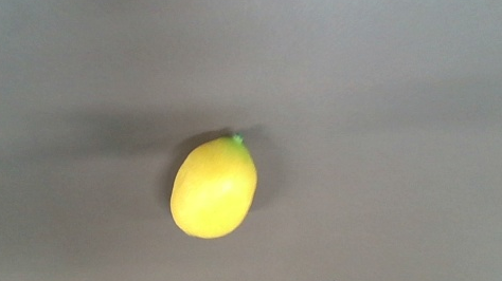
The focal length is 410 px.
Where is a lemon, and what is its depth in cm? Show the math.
Pixel: (216, 180)
Endpoints: (204, 238), (224, 136)
Size in pixels = √((224 - 204)² + (238 - 136)²) = 104 px
Actual size ≈ 8.1 cm
Depth = focal length × actual size / size in pixels = 410 × 8.1 / 104 = 31.9 cm
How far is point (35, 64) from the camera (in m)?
0.323
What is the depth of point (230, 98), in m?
0.334
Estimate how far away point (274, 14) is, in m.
0.306
